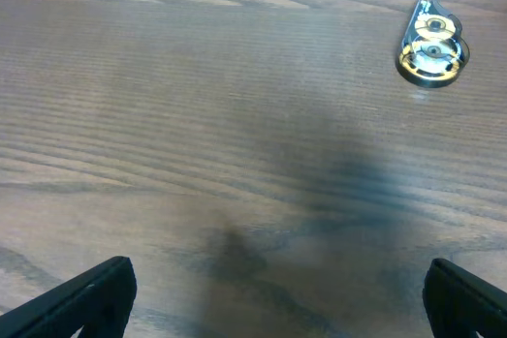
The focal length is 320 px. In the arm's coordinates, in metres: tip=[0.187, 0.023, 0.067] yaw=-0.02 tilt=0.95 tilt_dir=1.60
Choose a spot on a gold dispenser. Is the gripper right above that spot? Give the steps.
Gold dispenser: at (432, 53)
Where the gripper would land: (284, 300)
Gap right in the picture ≈ 0.106 m
Gap up in the picture ≈ 0.160 m
Picture right, in the arm's axes = (cos(yaw), sin(yaw)) = (cos(-0.02), sin(-0.02)) = (1.000, -0.020)
Picture up, in the arm's axes = (-sin(yaw), cos(yaw)) = (0.020, 1.000)
Move = gap right × picture right + gap up × picture up = 0.106 × (1.000, -0.020) + 0.160 × (0.020, 1.000) = (0.109, 0.158) m
Target = tip + move = (0.187, 0.023) + (0.109, 0.158) = (0.296, 0.181) m
Length of the move = √(0.109² + 0.158²) = 0.192 m
Lined up (within 0.02 m)? 0.192 ≥ 0.02, so no
